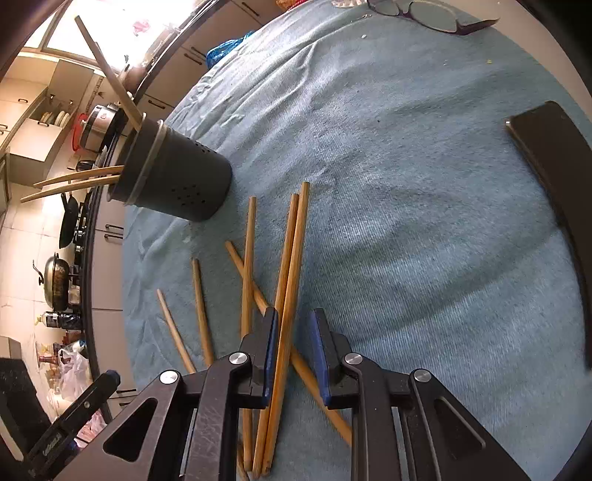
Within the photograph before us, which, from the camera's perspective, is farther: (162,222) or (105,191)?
(105,191)

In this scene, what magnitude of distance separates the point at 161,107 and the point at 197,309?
145.0 centimetres

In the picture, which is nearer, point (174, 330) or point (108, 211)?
point (174, 330)

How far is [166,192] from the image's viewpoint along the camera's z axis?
6.29 inches

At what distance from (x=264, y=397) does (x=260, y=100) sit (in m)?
0.25

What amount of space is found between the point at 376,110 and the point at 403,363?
0.531 ft

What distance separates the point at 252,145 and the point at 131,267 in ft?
1.08

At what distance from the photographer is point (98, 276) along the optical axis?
2.447ft

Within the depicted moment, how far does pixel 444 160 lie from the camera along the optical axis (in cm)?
10.1

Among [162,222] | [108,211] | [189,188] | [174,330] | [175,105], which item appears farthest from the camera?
[175,105]

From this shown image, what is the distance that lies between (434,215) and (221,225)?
0.17 meters

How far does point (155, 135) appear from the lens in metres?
0.13

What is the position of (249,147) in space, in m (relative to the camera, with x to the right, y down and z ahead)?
(-0.040, -0.103, 0.195)

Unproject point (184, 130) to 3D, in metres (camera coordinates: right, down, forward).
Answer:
(-0.177, -0.205, 0.302)

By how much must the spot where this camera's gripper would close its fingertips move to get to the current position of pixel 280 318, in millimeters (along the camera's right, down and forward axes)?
(-8, 1, 5)

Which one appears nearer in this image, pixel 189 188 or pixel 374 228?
pixel 374 228

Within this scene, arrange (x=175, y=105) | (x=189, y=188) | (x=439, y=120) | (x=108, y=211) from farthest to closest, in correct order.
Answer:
1. (x=175, y=105)
2. (x=108, y=211)
3. (x=189, y=188)
4. (x=439, y=120)

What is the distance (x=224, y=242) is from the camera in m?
0.19

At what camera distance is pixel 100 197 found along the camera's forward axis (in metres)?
0.85

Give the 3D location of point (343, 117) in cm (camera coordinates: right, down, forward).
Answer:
(3.8, -10.2, 14.2)

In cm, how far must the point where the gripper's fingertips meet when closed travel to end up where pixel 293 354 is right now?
2.6

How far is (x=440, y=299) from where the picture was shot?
9.7 cm

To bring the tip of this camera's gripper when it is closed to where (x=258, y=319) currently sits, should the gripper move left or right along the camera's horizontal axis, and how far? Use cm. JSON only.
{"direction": "left", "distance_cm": 2.6}

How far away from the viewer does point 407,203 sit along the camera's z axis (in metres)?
0.11

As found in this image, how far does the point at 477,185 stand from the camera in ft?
0.29

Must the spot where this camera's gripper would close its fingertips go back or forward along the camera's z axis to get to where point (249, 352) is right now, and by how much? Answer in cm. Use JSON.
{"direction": "back", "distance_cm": 4.2}

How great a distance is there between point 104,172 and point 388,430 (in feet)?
0.86
